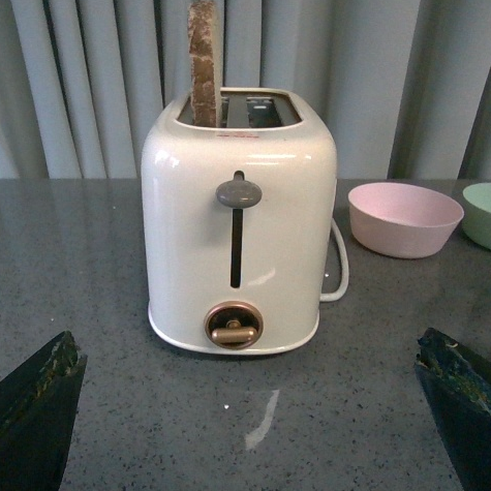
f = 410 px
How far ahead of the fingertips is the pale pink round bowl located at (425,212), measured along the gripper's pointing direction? about 13.8 inches
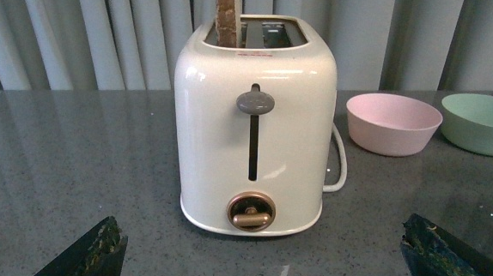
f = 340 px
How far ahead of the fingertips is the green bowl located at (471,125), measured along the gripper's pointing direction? about 11.7 inches
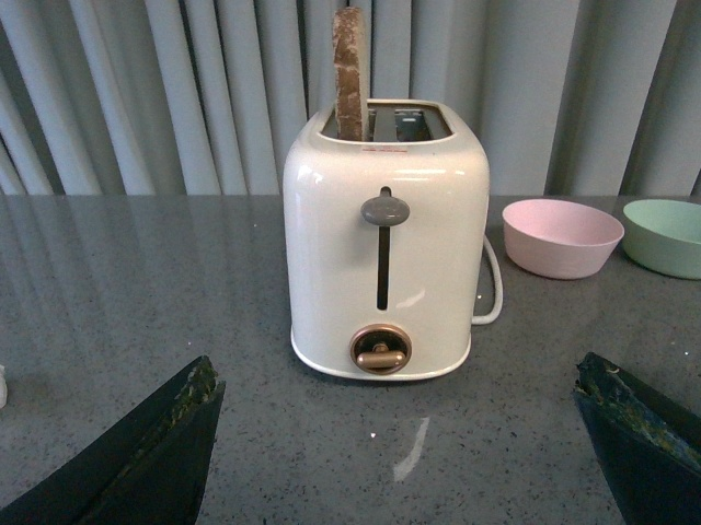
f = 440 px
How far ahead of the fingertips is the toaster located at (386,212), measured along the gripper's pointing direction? about 4.5 inches
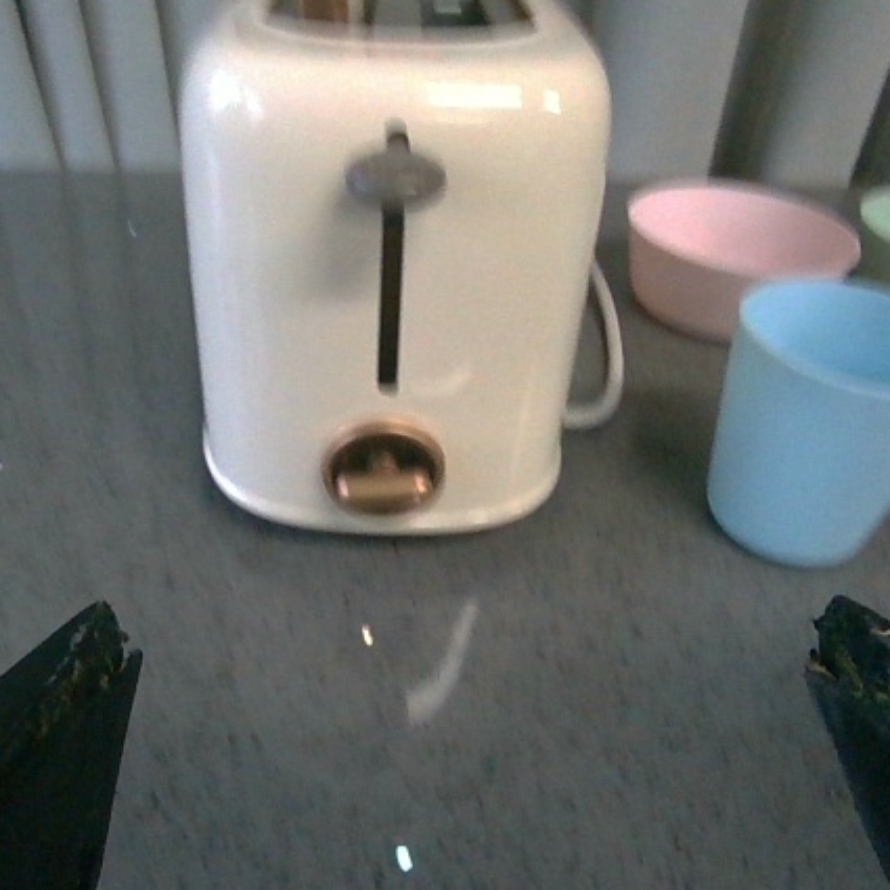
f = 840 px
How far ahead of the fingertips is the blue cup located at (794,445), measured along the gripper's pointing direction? about 5.9 inches
